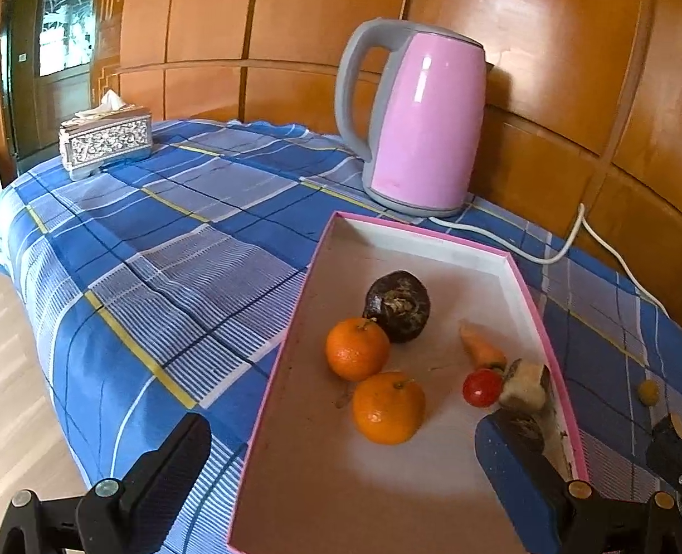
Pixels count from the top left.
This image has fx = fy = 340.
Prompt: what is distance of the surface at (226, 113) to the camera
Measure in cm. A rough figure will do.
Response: ~78 centimeters.

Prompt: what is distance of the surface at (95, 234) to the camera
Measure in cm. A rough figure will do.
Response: ~31 centimeters.

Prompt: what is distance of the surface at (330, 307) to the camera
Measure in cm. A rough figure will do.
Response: ~26 centimeters.

